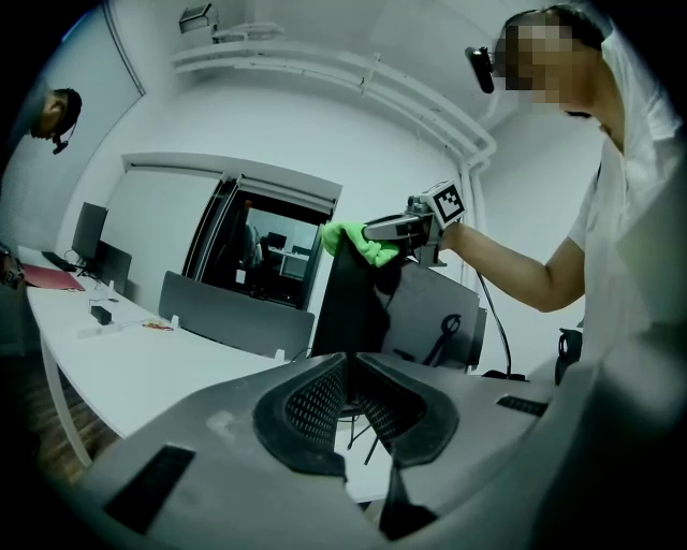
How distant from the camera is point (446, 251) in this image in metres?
1.118

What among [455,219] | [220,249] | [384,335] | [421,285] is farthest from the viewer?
[220,249]

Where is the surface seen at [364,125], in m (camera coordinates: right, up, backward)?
(0.154, 1.269, -1.080)

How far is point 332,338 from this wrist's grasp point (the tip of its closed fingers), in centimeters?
16.5

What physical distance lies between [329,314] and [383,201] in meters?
0.971

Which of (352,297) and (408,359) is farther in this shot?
(408,359)

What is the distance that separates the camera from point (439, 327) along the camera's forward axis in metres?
0.390

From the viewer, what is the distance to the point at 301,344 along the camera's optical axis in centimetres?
68.8

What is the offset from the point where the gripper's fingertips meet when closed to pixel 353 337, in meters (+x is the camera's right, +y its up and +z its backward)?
(0.005, -0.060, -0.170)

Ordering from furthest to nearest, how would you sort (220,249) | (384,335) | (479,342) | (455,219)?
(220,249) > (479,342) > (384,335) > (455,219)

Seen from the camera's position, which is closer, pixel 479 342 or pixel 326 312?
pixel 326 312

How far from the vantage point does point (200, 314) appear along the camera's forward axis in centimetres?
58.8

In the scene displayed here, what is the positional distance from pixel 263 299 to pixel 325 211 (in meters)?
0.757

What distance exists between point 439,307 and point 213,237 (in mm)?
1232

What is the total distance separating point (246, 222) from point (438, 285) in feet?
4.109

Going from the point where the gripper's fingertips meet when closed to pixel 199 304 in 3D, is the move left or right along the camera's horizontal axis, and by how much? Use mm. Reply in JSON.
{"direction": "left", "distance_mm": 683}

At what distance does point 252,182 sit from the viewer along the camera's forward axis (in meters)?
0.941

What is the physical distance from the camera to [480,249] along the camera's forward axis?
256mm

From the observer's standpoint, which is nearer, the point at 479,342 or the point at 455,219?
the point at 455,219

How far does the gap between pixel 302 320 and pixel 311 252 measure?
530 millimetres

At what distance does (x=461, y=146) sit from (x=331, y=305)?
2109 millimetres

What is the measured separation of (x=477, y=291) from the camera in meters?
1.151

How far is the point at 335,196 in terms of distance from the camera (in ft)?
3.364

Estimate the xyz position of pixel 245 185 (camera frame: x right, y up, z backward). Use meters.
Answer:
(-0.705, 0.628, -0.944)

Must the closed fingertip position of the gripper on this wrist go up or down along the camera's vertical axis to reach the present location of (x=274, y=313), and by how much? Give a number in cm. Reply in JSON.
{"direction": "down", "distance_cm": 11.4}

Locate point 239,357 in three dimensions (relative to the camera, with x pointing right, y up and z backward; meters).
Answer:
(-0.443, -0.343, -0.564)

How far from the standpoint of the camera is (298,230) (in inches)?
44.61
